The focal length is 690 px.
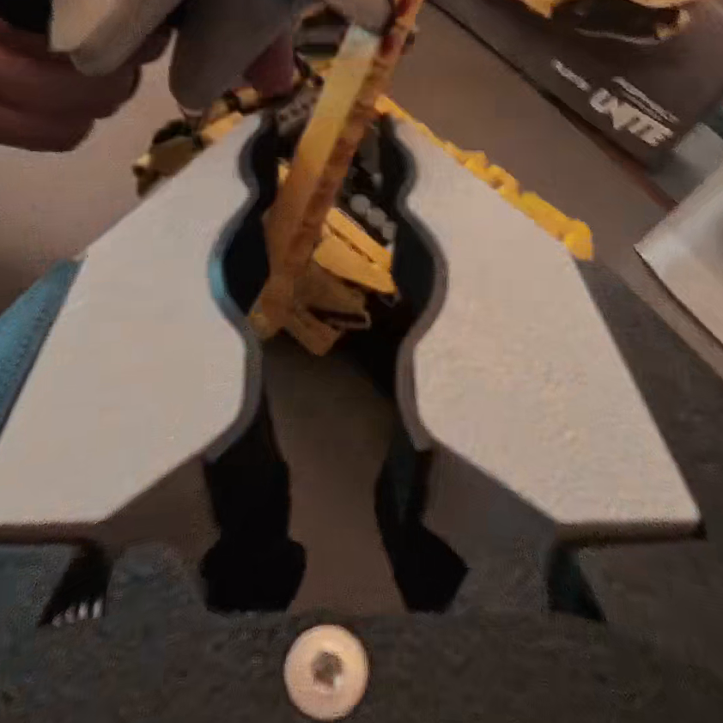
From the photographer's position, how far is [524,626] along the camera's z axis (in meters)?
0.06

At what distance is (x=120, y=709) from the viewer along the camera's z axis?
0.06 meters

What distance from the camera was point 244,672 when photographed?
5.6 centimetres

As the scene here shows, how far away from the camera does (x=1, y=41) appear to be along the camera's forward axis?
6.44 inches

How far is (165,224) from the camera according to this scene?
0.10m

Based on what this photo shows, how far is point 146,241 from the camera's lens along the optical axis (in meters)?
0.10

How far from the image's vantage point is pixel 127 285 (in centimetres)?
9.0

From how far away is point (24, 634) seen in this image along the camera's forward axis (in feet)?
0.20

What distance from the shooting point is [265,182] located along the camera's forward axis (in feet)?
0.39
